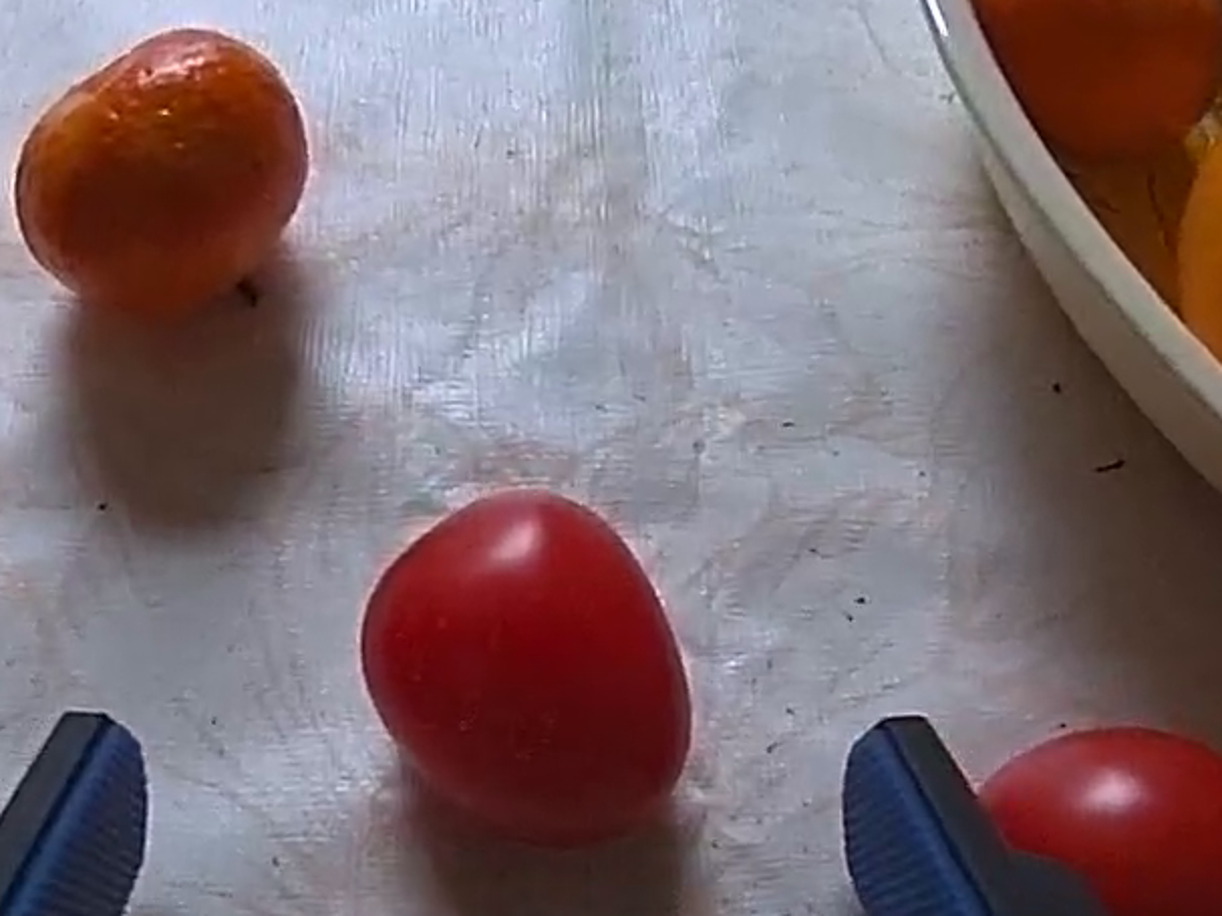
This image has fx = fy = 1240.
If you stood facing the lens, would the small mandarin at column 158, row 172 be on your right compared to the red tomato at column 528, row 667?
yes
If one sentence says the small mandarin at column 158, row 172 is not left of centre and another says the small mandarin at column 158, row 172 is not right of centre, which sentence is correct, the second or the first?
the second
